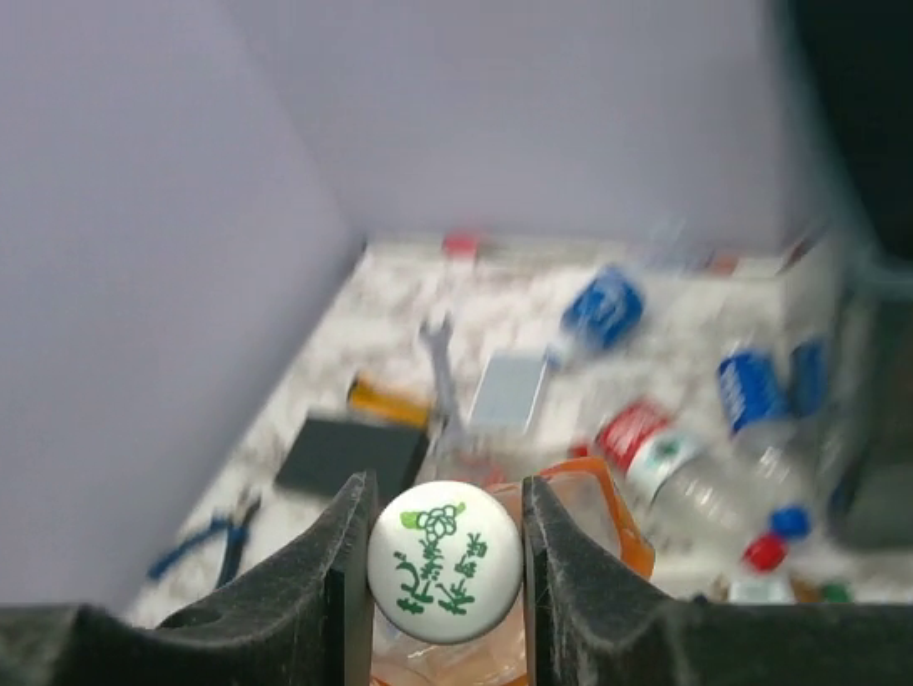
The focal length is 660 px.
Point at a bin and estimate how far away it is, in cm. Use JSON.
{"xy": [902, 91], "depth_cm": 48.4}
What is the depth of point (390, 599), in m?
0.12
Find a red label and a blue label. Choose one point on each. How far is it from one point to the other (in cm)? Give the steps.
Red label: pixel (641, 419), depth ≈ 59.7 cm
Blue label: pixel (749, 385), depth ≈ 57.7 cm
Gap in the image plane ≈ 9.7 cm
Depth gap = 59.7 - 57.7 = 2.0 cm
Distance = √(gap in the image plane² + depth gap²) = √(9.7² + 2.0²) = 9.9 cm
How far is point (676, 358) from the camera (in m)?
0.69
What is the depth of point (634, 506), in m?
0.61
